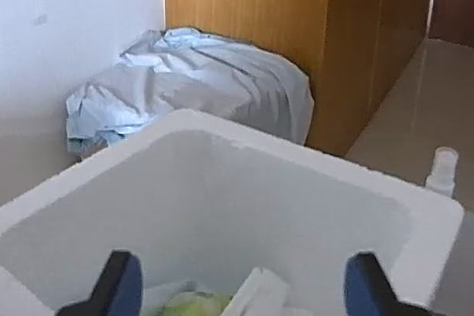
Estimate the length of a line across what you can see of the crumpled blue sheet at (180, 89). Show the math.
Real size ≈ 71.0 cm
Opposite edges: (67, 97), (308, 81)
Size in the image = √((308 - 67)² + (97 - 81)²) = 242 px
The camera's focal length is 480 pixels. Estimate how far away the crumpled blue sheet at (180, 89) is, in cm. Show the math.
Distance from the camera = focal length · real size / size in the image = 480 · 71.0 / 242 = 140.8 cm
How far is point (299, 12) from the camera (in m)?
1.394
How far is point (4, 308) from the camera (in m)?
0.151
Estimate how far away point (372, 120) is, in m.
2.314
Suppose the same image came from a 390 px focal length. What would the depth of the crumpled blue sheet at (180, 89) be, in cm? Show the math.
Distance from the camera = focal length · real size / size in the image = 390 · 71.0 / 242 = 114.4 cm
